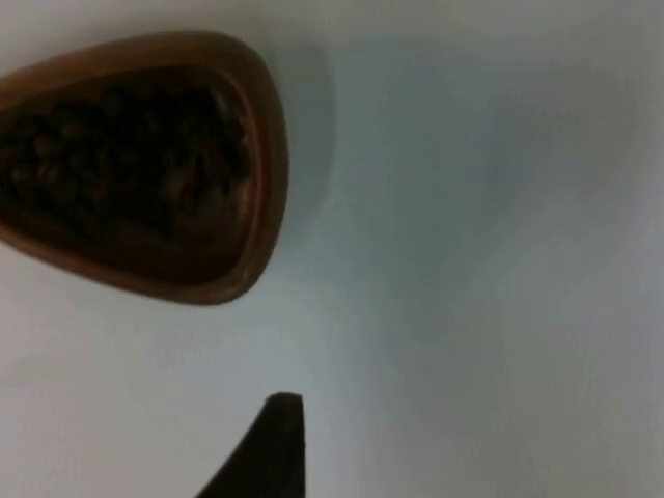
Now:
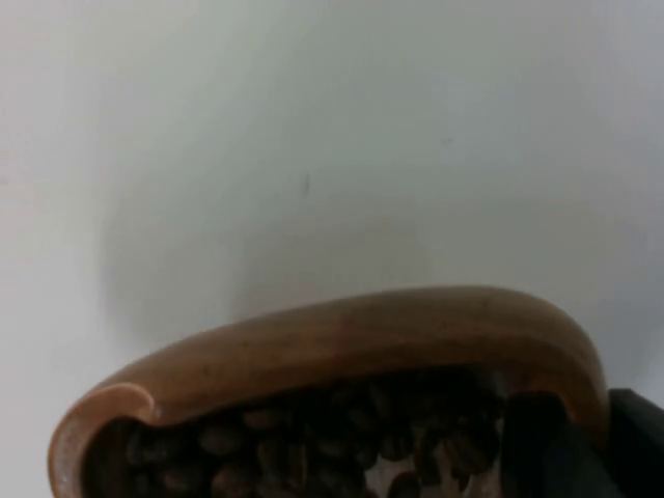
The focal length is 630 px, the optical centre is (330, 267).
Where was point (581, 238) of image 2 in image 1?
[364, 33]
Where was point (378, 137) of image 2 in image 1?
out of view
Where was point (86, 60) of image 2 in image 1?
out of view
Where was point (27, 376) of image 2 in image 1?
out of view
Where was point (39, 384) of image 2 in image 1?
out of view
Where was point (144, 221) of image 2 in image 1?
[24, 21]
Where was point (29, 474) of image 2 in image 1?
out of view
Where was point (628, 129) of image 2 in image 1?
out of view
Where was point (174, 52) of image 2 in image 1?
out of view
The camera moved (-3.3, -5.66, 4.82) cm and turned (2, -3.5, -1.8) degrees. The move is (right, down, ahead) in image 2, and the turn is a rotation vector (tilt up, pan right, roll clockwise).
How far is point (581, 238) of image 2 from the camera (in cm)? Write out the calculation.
In image 1: (364, 33)
Lens distortion: small
Without the rotation = (364, 33) rotated by (-2, 3.5, 1.8) degrees = (409, 58)
Parallax in y = 58 - 238 = -180 px
Pixels from centre = 58 - 267 = -209 px
Depth = (focal length * move down - pixels from centre * move ahead) / parallax = (630 * (-5.66) - (-209) * 4.82) / (-180) = (-3565.8 - (-1007.38)) / (-180) = -2558.42 / (-180) = 14.2 cm
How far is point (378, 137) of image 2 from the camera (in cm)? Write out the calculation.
In image 1: out of view, so can't triangulate
Depth by eye: about 13.9 cm
